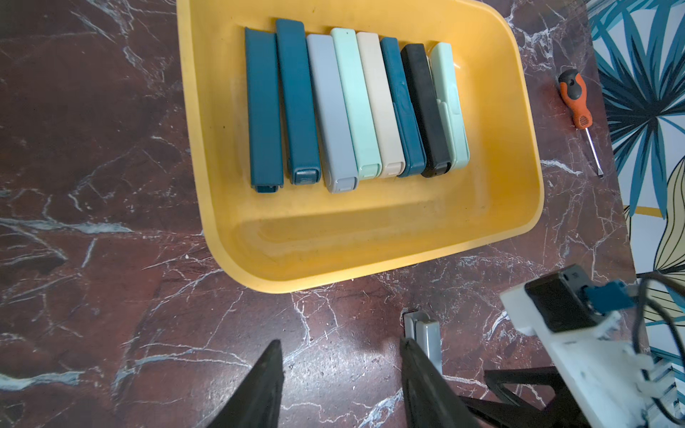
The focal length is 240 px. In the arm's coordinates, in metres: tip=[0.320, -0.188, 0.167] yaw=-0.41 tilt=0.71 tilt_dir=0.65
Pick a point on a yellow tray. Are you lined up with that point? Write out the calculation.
Yellow tray: pixel (293, 239)
Going straight down, the gripper lands at: (280, 289)
Offset right in the image ~ 0.011 m
Offset up in the image ~ 0.045 m
Image right, in the arm's axes = (cos(yaw), sin(yaw)) = (cos(-0.41), sin(-0.41)) = (0.917, -0.399)
Image up, in the arm's axes = (-sin(yaw), cos(yaw)) = (0.399, 0.917)
Move = offset right * image right + offset up * image up = 0.011 * (0.917, -0.399) + 0.045 * (0.399, 0.917) = (0.028, 0.037) m
New position = tip + move = (0.320, -0.188) + (0.028, 0.037) = (0.348, -0.151) m
Distance to move = sqrt(0.028**2 + 0.037**2) = 0.046 m
Lined up (within 0.02 m)? 0.046 >= 0.02, so no
